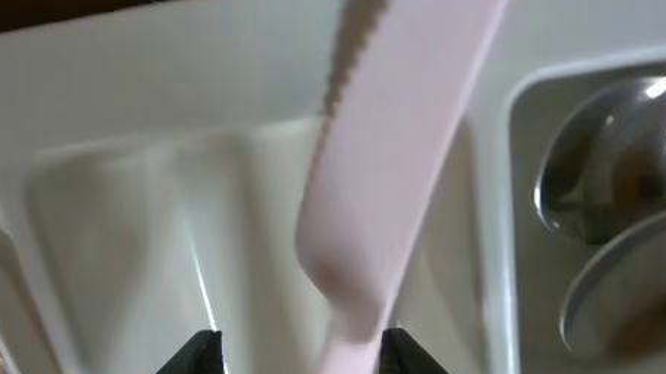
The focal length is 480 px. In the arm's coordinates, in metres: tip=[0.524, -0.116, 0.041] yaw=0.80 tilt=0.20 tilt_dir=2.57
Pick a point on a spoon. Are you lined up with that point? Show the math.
Spoon: pixel (653, 145)
Going straight down, the gripper lands at: (306, 266)
Offset right in the picture ≈ 0.084 m
Offset up in the picture ≈ 0.038 m
Picture right, in the arm's axes = (cos(yaw), sin(yaw)) = (cos(0.80), sin(0.80)) = (0.697, 0.717)
Picture up, in the arm's axes = (-sin(yaw), cos(yaw)) = (-0.717, 0.697)
Move = offset right * picture right + offset up * picture up = 0.084 * (0.697, 0.717) + 0.038 * (-0.717, 0.697) = (0.031, 0.087) m
New position = tip + move = (0.524, -0.116) + (0.031, 0.087) = (0.555, -0.029) m
Length of the move = sqrt(0.031^2 + 0.087^2) = 0.092 m
Lined up (within 0.02 m)? 0.092 >= 0.02, so no
